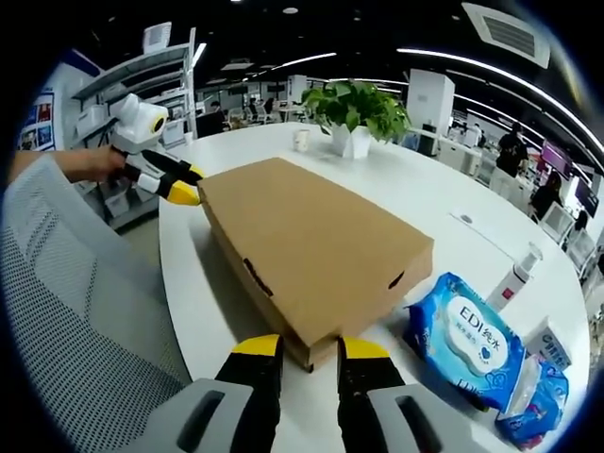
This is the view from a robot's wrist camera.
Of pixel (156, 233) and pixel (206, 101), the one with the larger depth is pixel (206, 101).
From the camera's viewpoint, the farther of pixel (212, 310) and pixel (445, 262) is pixel (445, 262).
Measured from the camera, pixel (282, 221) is 178mm away.
